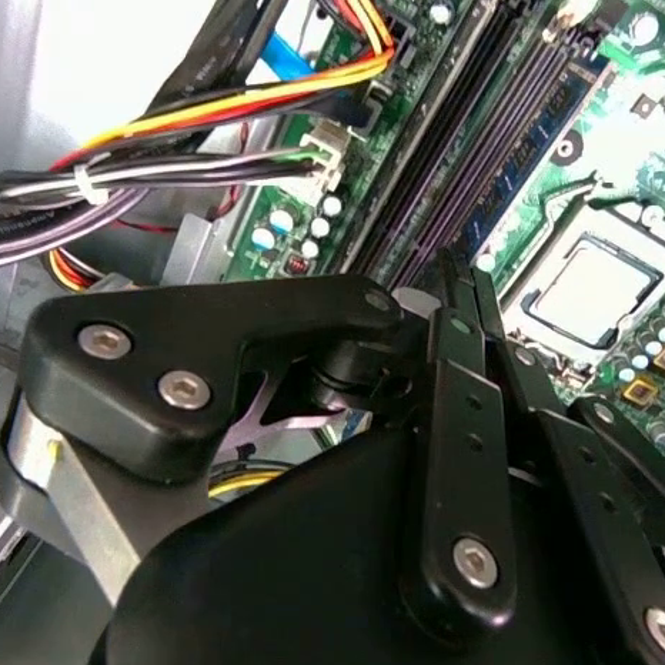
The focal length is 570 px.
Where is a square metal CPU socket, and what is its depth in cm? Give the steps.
Location: (600, 274)
Edges: (539, 341), (641, 228)
Apparent size = sqrt((641 - 539)**2 + (341 - 228)**2) = 152 px
Real size ~ 5.4 cm
Depth = focal length * real size / apparent size = 570 * 5.4 / 152 = 20.2 cm
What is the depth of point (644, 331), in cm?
21.3
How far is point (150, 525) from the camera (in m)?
0.068
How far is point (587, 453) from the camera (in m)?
0.097
